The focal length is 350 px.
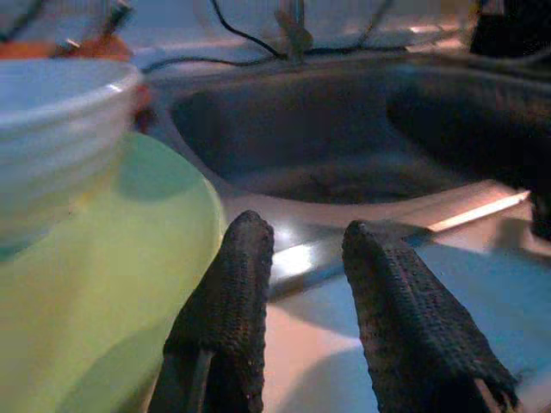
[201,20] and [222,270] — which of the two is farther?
[201,20]

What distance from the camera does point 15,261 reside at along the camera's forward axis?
0.504 feet

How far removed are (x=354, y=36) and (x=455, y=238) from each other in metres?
0.566

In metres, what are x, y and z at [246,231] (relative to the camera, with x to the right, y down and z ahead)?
(-0.008, 0.005, 0.088)

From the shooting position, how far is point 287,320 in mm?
150

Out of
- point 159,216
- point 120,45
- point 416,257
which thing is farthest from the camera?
point 120,45

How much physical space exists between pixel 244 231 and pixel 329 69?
0.537 m

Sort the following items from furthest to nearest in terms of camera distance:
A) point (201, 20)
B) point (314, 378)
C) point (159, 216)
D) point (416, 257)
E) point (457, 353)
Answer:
point (201, 20) → point (159, 216) → point (314, 378) → point (416, 257) → point (457, 353)

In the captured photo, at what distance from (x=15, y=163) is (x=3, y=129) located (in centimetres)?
1.7

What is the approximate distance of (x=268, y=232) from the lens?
0.313 ft

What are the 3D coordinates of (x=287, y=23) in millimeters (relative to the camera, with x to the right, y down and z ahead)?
(15, -270, 498)

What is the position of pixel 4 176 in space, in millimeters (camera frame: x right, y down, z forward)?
(-91, -11, 115)

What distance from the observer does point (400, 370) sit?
0.204ft

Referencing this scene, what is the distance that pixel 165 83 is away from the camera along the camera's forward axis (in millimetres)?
476

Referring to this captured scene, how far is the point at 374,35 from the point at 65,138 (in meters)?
0.672

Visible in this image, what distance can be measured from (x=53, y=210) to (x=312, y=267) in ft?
0.382

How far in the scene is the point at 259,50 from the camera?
0.564m

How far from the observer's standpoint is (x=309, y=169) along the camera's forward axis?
60.2cm

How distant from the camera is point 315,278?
0.167 metres

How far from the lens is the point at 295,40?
1.698ft

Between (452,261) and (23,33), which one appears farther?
(23,33)

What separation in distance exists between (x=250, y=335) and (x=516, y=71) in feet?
1.926

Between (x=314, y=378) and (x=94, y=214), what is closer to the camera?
(x=314, y=378)
